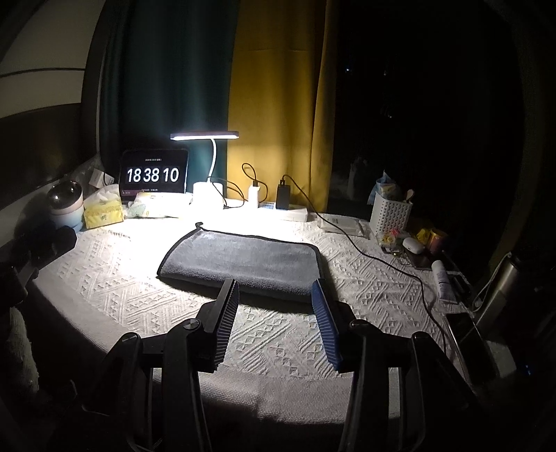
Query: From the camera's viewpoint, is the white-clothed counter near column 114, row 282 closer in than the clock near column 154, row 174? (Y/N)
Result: Y
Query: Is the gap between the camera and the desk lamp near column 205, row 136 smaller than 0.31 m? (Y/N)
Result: N
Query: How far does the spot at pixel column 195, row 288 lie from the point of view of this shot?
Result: Looking through the camera, the spot at pixel column 195, row 288 is about 0.341 m away.
